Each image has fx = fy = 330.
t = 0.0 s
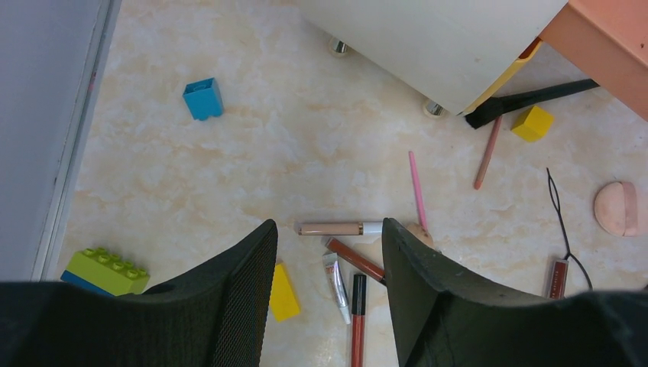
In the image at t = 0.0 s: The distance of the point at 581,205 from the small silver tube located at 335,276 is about 10.9 in.
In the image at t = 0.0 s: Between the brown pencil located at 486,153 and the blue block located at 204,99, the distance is 12.0 in.
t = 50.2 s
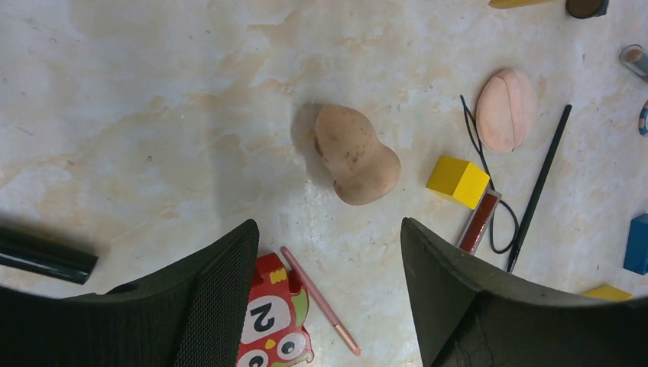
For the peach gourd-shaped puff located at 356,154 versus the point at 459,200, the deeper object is the point at 459,200.
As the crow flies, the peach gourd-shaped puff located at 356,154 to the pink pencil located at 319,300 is 3.9 in.
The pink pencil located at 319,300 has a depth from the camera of 8.3 in.
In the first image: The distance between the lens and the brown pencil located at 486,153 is 14.1 in.
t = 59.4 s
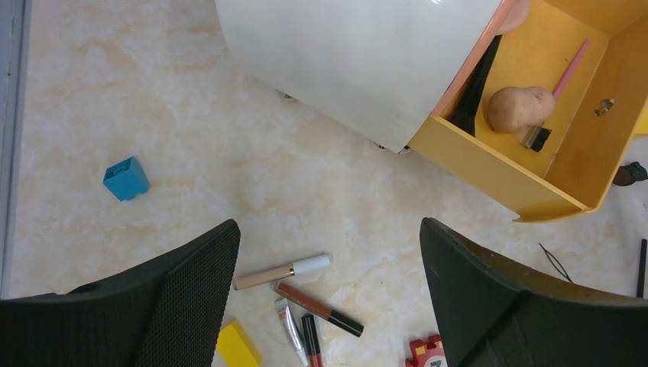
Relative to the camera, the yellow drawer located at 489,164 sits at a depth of 9.1 in.
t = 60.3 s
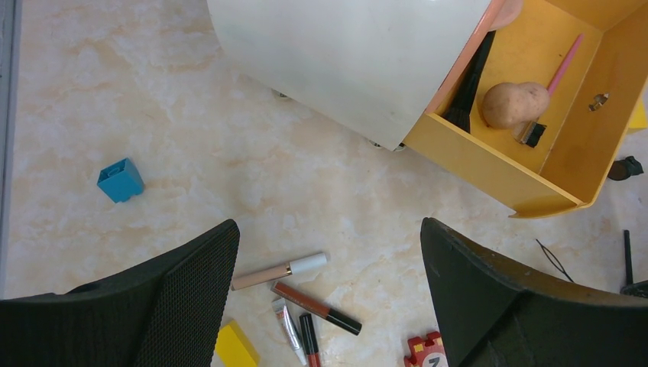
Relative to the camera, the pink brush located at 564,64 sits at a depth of 12.1 in.
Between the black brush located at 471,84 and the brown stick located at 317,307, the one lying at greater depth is the brown stick.
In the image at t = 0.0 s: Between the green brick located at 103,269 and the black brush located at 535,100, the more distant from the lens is the black brush.
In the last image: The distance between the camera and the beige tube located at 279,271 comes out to 13.7 in.
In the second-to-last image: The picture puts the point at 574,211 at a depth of 8.7 in.
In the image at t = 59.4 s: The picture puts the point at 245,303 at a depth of 13.9 in.
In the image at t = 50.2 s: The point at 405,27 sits 7.8 in from the camera.
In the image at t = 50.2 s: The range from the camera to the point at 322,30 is 6.9 in.
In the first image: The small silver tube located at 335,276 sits 13.0 in from the camera.
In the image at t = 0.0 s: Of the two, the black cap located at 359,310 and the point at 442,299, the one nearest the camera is the point at 442,299.
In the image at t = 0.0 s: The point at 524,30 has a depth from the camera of 6.8 in.
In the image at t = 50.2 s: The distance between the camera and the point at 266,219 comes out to 7.3 in.
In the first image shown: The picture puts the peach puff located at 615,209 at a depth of 13.5 in.
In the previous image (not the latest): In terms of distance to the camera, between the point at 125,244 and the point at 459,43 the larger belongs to the point at 125,244.
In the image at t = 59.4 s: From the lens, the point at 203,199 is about 14.6 in away.
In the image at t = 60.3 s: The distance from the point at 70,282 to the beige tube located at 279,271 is 8.7 in.
